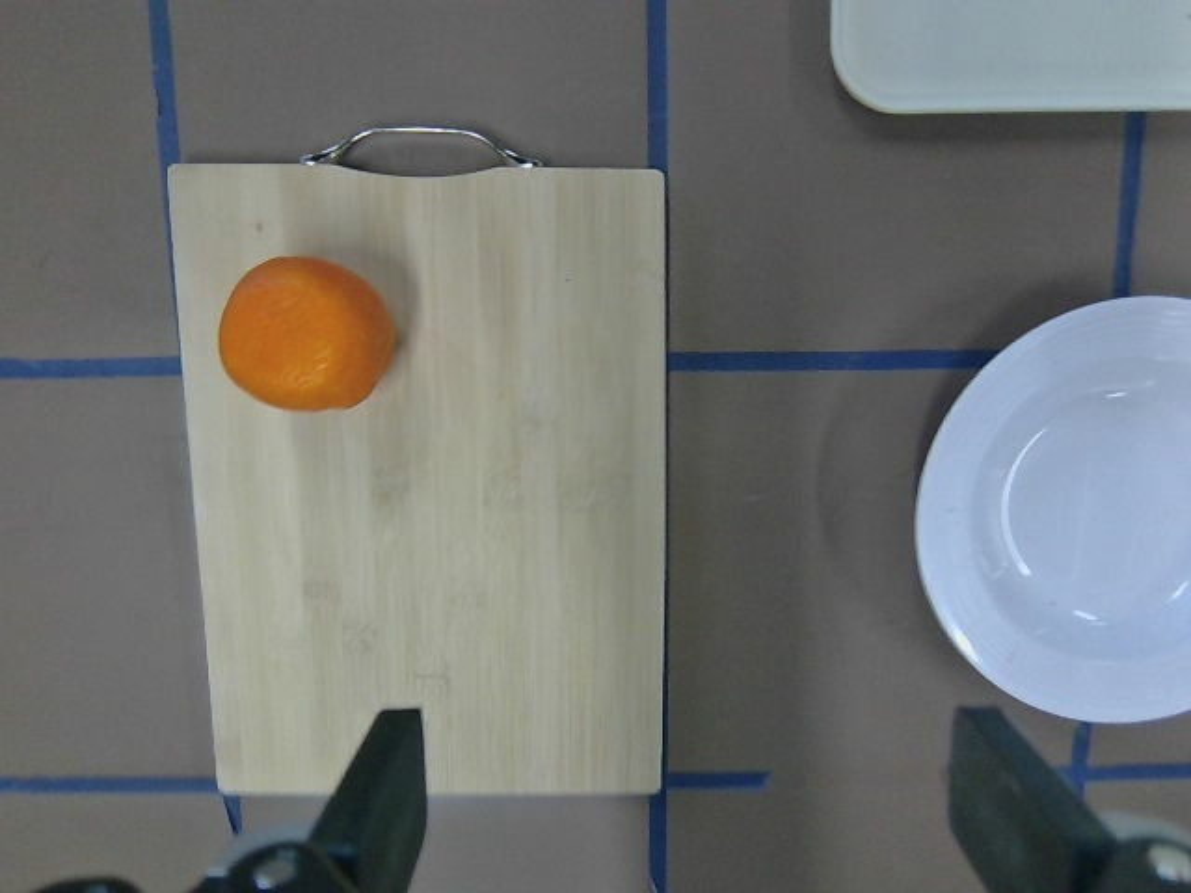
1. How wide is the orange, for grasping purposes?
73 millimetres
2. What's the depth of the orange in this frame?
367 millimetres
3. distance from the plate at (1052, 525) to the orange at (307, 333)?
389 millimetres
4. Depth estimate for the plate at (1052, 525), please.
463 millimetres
